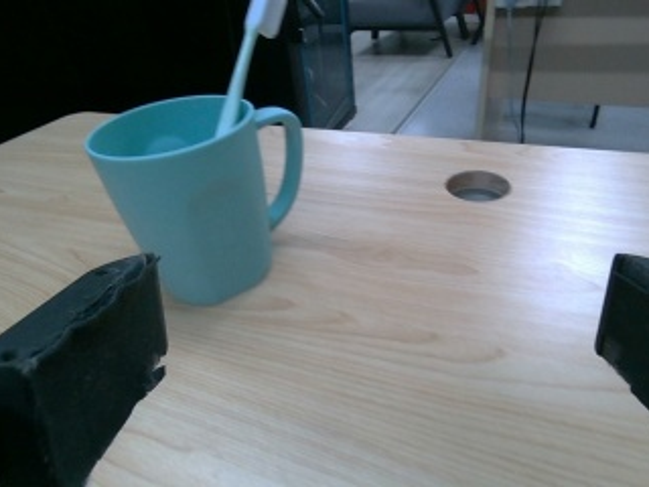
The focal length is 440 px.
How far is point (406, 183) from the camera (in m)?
0.36
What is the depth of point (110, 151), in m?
0.24
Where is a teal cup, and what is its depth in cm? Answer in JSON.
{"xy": [181, 175], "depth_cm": 20.1}
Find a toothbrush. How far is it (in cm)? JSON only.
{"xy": [256, 23], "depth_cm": 23.9}
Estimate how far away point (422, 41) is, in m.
3.44
